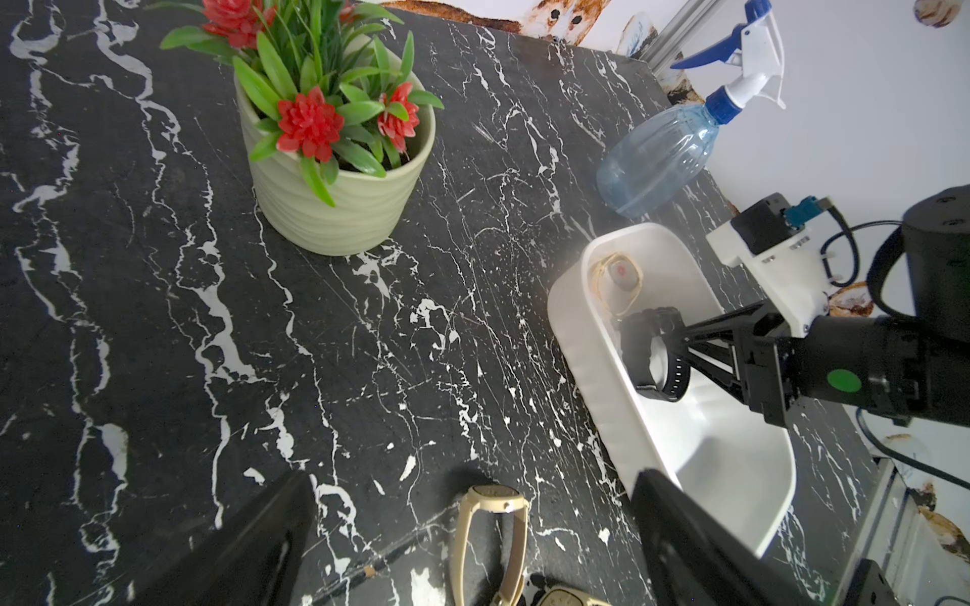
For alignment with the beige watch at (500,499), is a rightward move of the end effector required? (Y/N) Y
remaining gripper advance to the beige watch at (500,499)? about 70 mm
